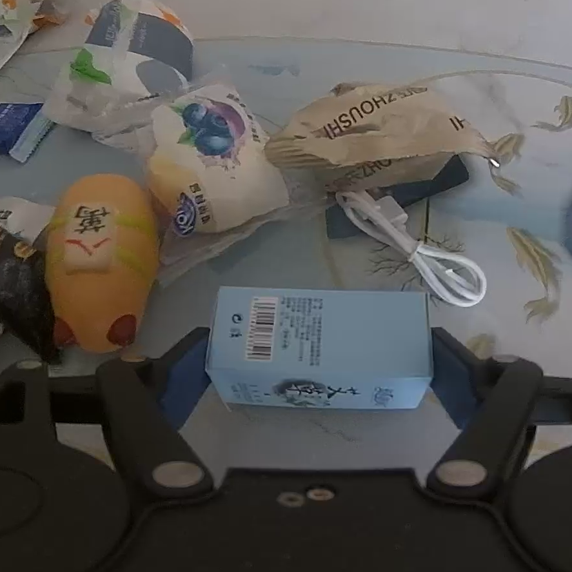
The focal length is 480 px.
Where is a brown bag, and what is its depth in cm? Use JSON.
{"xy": [365, 133], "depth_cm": 18.4}
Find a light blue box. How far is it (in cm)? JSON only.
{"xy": [312, 349], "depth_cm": 13.1}
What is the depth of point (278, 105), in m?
0.286
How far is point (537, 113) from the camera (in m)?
0.279
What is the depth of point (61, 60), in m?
0.345
